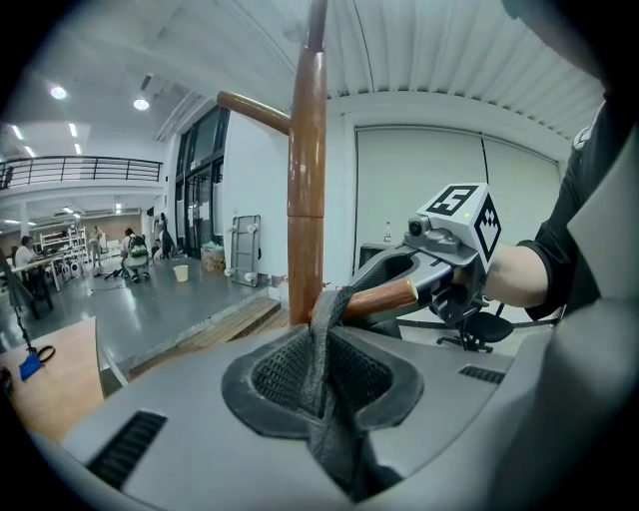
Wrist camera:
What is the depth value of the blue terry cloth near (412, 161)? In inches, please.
Not in this picture

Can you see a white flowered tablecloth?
No

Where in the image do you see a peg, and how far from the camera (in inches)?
(377, 296), 4.0 in

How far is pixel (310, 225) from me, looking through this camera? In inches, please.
4.5

